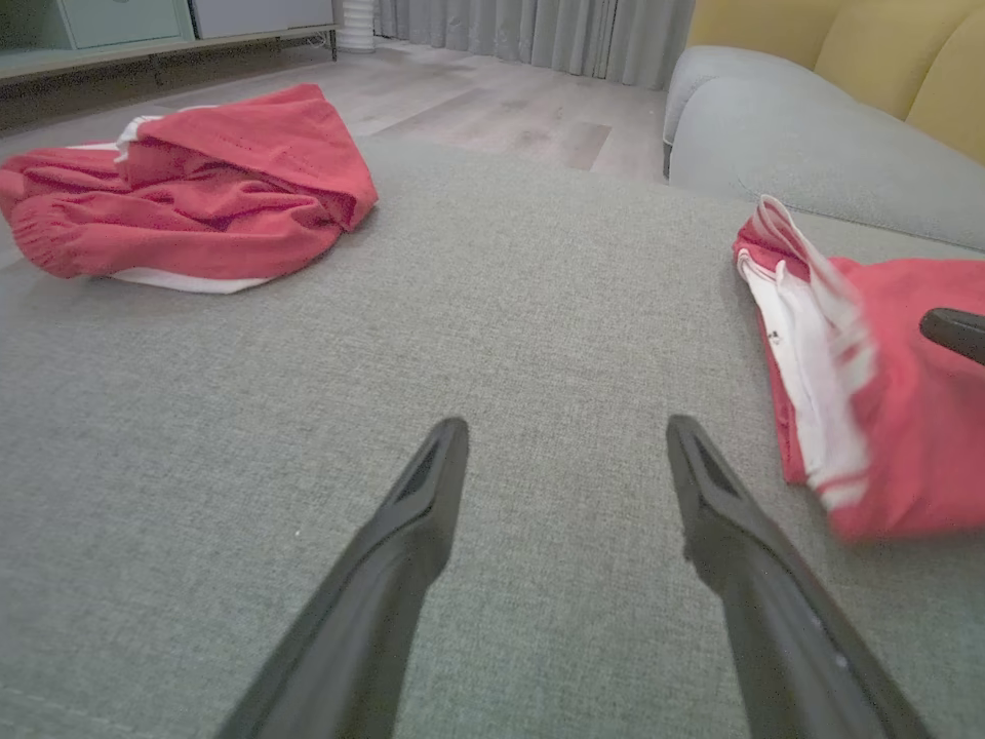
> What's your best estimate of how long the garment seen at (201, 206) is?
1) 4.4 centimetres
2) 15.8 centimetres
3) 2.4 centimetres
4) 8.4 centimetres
2) 15.8 centimetres
